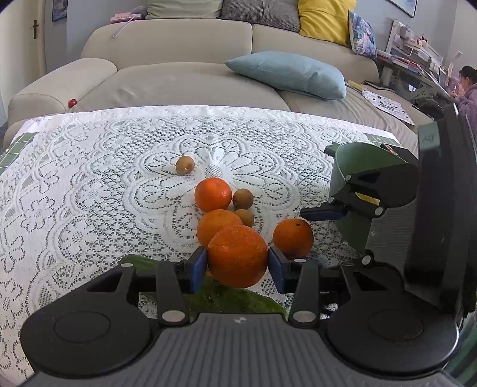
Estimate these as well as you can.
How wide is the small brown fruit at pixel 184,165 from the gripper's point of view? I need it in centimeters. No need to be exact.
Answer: 3 centimeters
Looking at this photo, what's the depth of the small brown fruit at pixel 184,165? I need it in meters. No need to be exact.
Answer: 0.30 meters
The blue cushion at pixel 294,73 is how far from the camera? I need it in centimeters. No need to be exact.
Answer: 68 centimeters
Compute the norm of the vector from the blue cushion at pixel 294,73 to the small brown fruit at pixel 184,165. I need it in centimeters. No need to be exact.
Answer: 61 centimeters
